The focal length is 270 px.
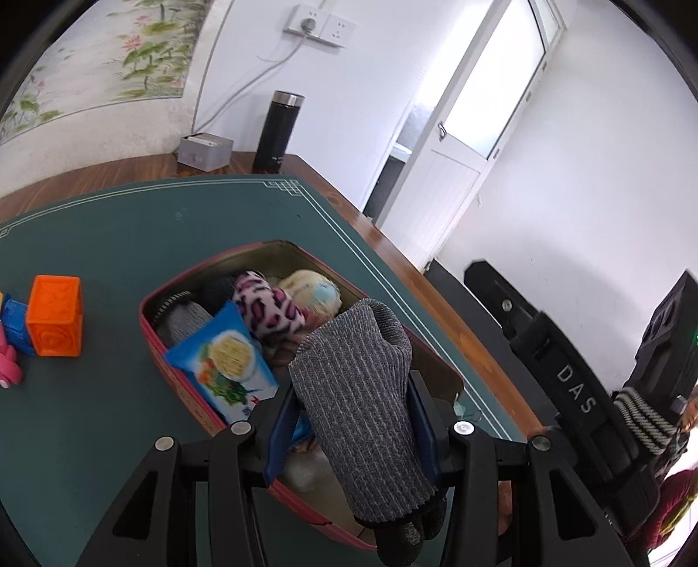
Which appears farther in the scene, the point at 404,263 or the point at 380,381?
the point at 404,263

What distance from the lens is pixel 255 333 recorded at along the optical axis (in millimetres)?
187

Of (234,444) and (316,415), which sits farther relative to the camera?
(316,415)

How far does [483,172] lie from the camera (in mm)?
1272

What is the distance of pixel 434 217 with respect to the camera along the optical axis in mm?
1291

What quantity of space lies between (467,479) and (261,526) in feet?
0.56

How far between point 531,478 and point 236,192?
0.52m

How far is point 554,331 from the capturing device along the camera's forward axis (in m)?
0.08

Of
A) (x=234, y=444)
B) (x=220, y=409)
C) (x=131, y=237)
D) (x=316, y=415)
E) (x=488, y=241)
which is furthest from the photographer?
(x=488, y=241)

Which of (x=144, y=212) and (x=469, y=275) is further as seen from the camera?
(x=144, y=212)

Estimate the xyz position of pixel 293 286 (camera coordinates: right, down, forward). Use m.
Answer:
(-0.055, -0.019, 0.245)

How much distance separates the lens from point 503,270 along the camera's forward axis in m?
1.41

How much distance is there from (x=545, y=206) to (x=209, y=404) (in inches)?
63.54

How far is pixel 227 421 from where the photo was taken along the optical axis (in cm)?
13.5

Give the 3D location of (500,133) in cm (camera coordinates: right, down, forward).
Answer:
(80.8, -94.9, 107.7)

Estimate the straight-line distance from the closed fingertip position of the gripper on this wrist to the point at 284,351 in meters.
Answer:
0.09

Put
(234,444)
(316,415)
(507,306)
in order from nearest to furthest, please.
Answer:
1. (234,444)
2. (316,415)
3. (507,306)

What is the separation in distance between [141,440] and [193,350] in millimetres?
102

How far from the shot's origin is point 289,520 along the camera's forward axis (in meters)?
0.15

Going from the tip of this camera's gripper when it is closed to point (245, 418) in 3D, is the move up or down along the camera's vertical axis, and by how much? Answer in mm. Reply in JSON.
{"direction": "down", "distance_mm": 32}

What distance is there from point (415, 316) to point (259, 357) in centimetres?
25.6

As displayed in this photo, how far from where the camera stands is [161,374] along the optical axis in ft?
0.60

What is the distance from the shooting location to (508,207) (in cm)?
128.0

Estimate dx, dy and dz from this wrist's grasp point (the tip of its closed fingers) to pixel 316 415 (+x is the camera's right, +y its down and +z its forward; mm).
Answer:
(-13, 5, -38)

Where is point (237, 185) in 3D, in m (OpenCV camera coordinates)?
(-0.218, -0.231, 0.439)

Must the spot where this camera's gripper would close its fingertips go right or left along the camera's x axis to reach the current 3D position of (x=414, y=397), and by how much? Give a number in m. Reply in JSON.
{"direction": "right", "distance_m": 0.023}

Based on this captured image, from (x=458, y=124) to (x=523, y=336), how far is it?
1104mm
